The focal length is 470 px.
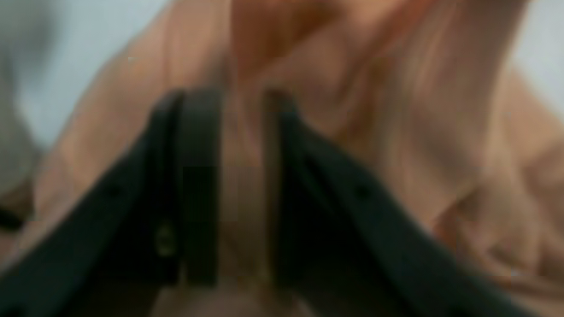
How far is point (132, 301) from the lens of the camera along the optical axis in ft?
0.272

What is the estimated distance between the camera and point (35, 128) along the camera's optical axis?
0.192 metres

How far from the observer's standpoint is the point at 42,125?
7.55 inches

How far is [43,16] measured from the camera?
193 mm

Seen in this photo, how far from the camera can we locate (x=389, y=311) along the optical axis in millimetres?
66

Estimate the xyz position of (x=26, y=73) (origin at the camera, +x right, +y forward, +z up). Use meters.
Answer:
(-0.112, 0.193, 0.037)

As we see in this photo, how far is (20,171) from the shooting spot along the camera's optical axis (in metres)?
0.194

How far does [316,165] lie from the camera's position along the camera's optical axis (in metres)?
0.088

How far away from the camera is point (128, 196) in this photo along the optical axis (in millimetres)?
79

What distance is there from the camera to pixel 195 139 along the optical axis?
3.53 inches
